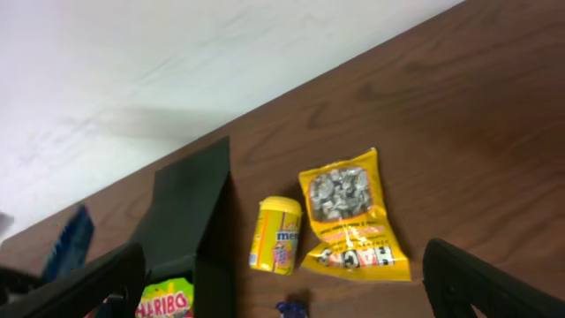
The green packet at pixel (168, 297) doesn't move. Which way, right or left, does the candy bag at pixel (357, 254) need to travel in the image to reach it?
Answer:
Left
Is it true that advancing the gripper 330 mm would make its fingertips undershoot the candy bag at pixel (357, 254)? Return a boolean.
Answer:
False
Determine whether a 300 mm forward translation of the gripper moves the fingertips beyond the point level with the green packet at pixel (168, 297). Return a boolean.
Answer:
True
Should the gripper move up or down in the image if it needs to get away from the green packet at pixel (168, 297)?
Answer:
Up
